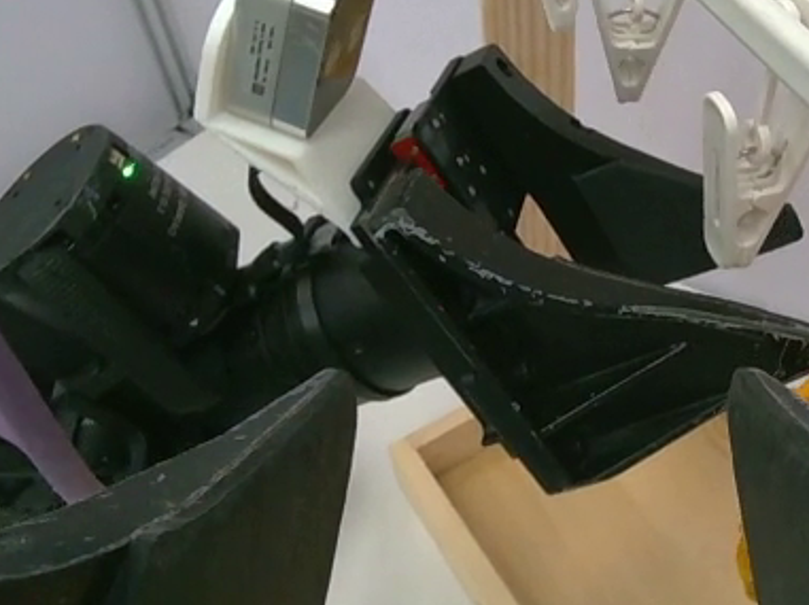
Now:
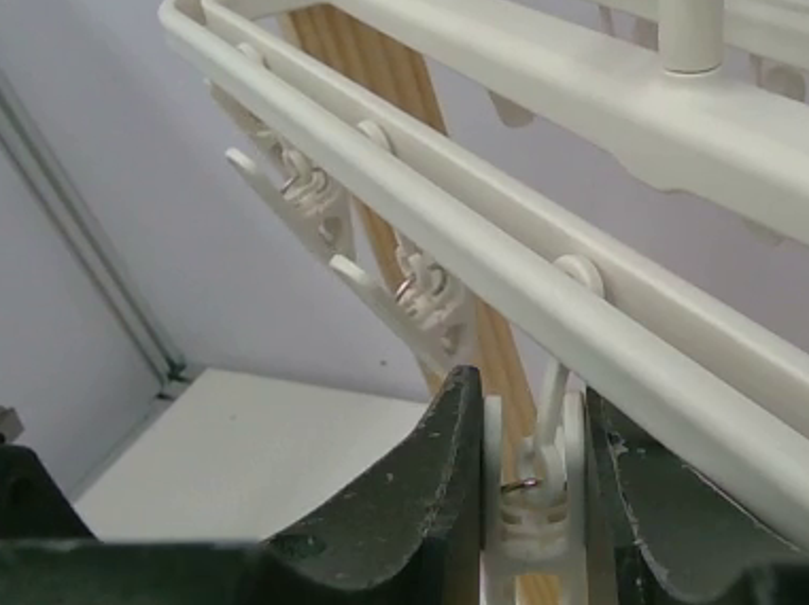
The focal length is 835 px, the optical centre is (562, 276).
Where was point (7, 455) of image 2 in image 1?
moved
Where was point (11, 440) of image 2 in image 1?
moved
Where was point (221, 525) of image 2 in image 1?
hidden
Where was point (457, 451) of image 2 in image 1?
on the gripper
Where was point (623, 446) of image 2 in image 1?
on the gripper
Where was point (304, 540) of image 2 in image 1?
on the gripper
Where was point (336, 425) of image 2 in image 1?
hidden
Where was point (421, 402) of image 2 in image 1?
hidden
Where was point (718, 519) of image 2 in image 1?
on the gripper
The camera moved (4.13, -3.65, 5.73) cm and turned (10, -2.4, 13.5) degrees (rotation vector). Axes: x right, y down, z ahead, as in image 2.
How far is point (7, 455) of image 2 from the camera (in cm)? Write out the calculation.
Same point in image 1: it moved, so can't triangulate
Depth ≈ 20.4 cm
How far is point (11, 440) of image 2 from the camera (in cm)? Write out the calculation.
Same point in image 1: it moved, so can't triangulate
Depth ≈ 21.2 cm
